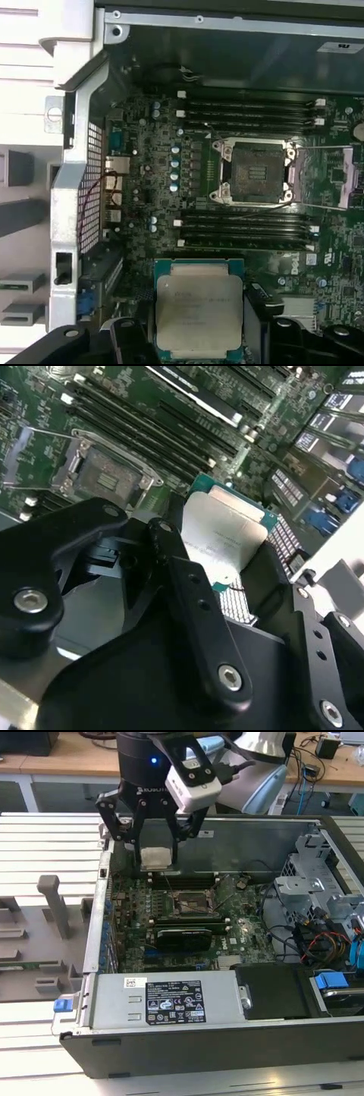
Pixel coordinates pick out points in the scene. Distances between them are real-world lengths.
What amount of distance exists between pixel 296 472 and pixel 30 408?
26.0 centimetres

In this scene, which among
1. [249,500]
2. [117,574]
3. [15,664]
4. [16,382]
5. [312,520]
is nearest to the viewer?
[15,664]

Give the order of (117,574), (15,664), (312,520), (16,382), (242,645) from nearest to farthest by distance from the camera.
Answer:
(15,664)
(242,645)
(117,574)
(312,520)
(16,382)

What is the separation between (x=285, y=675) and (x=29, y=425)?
33.1 centimetres

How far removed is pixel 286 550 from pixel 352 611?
0.077 meters

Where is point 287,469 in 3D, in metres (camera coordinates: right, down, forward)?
(0.094, -0.070, 0.262)

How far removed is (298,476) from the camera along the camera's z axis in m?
0.249

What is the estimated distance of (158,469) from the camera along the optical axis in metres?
0.322

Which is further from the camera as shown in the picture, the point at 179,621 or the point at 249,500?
the point at 249,500

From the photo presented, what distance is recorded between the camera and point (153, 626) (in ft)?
0.248

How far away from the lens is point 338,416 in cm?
24.4

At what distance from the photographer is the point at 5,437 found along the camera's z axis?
1.028 ft

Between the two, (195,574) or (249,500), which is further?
(249,500)

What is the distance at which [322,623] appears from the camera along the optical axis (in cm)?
11.0

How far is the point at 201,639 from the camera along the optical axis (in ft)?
0.220

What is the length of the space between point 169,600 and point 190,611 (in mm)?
10

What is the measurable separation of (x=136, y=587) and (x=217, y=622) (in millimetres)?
41

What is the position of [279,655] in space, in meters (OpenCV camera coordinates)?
(0.028, 0.031, 0.085)

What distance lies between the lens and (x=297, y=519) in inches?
8.79

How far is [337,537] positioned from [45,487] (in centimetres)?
29.7

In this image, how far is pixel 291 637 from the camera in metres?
0.092

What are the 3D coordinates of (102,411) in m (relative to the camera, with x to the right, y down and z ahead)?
(-0.077, -0.133, 0.295)

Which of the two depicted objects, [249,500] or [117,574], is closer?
[117,574]
